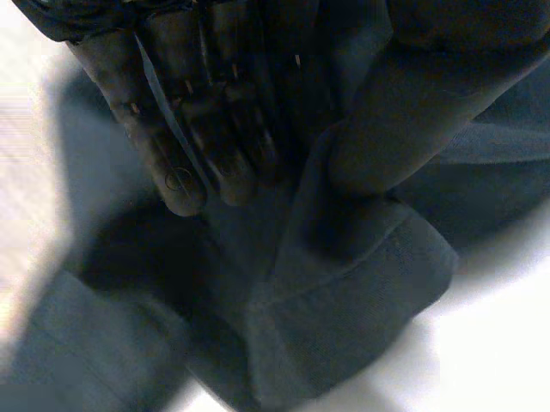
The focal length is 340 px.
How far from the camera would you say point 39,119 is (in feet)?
1.775

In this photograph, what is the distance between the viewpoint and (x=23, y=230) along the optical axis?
54.5 cm

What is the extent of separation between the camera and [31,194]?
545mm

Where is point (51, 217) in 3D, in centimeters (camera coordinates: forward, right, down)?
(56.2, -37.7, 1.5)

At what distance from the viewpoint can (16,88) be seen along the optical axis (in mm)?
523

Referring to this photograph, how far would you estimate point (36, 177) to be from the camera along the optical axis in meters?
0.546

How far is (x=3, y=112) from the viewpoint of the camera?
518 mm

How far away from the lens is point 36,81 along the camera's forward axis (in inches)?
21.04

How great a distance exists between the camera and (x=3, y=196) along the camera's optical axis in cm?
52.8

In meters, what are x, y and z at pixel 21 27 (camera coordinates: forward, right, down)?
(0.519, -0.394, -0.282)

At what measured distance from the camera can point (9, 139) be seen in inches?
20.65

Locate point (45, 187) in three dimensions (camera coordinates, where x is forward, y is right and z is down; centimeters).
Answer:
(55.4, -38.1, -3.5)
